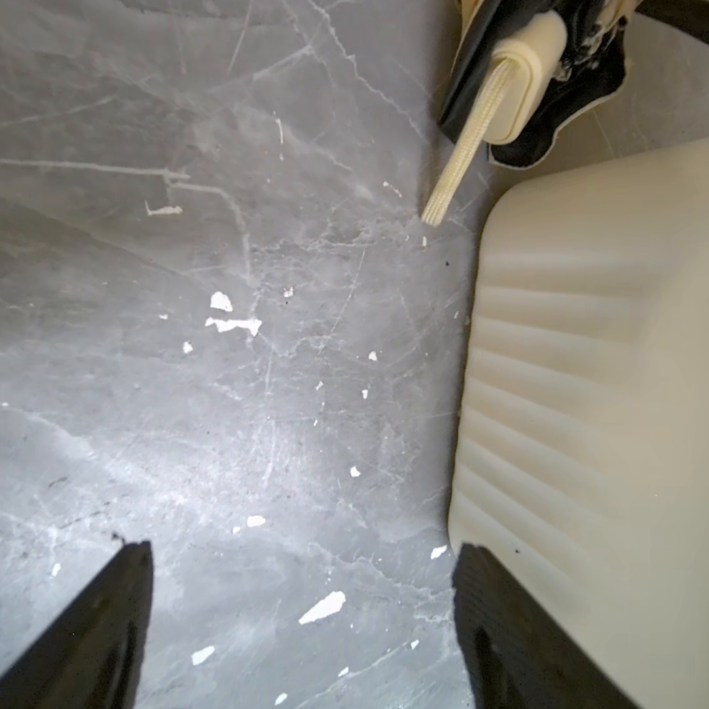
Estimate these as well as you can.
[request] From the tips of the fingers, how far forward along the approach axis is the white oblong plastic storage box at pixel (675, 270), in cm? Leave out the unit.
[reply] 7.5
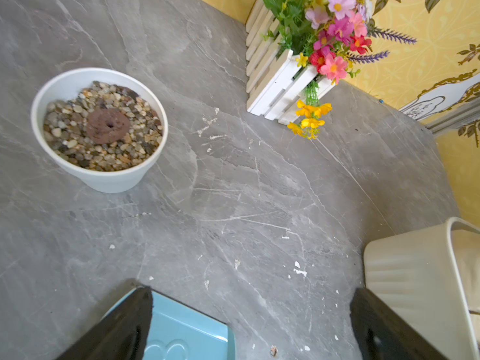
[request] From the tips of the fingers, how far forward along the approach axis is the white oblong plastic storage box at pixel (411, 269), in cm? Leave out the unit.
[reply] 14.9
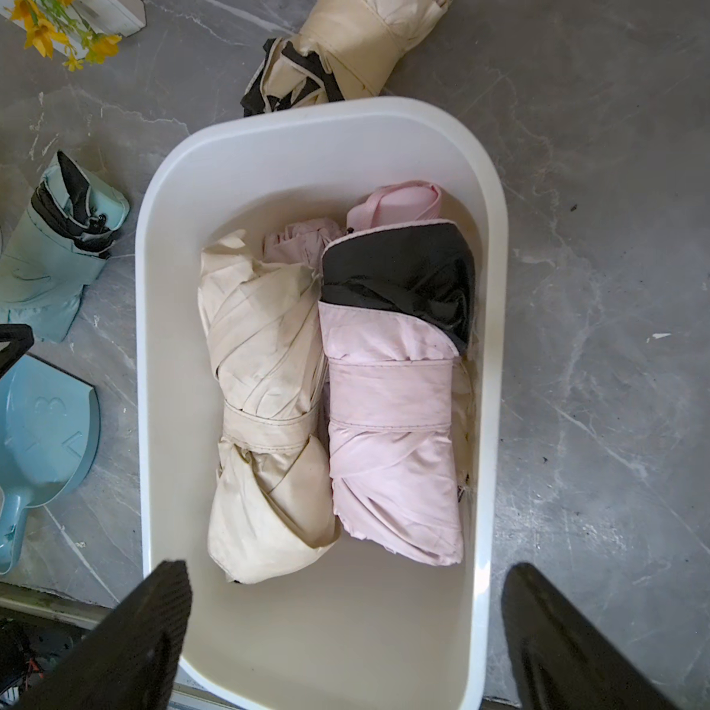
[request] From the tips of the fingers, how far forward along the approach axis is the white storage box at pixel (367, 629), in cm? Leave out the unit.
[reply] 7.1
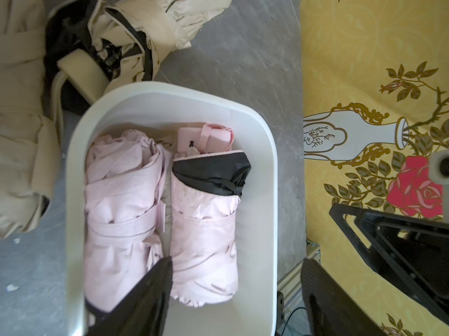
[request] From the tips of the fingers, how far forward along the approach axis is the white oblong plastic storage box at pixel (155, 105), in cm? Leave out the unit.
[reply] 7.2
